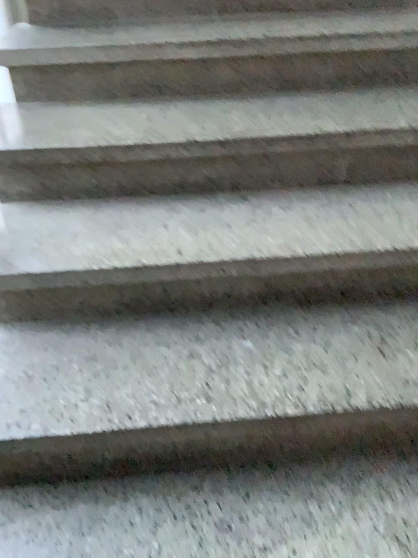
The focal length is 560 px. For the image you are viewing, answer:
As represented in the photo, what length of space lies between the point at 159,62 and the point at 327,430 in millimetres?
1105

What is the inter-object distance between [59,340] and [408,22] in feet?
4.48

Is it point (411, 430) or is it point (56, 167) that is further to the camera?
point (56, 167)

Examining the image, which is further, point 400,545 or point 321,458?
point 321,458

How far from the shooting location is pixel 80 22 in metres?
1.84

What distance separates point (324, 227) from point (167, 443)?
0.62 meters

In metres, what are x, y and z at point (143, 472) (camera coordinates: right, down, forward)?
(-0.14, 0.40, 1.17)

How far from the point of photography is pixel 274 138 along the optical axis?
56.5 inches

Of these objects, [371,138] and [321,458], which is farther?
[371,138]

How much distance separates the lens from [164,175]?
1.46m

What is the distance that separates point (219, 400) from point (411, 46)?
1166 mm

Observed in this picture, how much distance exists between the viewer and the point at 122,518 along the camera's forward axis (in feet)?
3.52

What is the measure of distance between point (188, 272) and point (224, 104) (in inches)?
23.8

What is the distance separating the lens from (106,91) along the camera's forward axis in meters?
1.64

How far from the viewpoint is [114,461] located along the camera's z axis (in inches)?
45.5

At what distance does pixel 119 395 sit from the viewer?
1.13 meters

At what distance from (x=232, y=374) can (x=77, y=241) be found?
0.48 meters

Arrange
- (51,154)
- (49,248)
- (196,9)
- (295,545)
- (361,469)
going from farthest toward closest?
(196,9), (51,154), (49,248), (361,469), (295,545)

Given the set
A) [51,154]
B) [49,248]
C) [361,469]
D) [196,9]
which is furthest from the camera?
[196,9]

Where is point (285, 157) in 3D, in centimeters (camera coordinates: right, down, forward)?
(20, -31, 145)

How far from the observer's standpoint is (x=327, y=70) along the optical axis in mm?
1628

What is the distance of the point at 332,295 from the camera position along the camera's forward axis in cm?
134

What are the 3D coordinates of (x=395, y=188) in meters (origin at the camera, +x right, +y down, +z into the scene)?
(0.50, -0.24, 1.50)
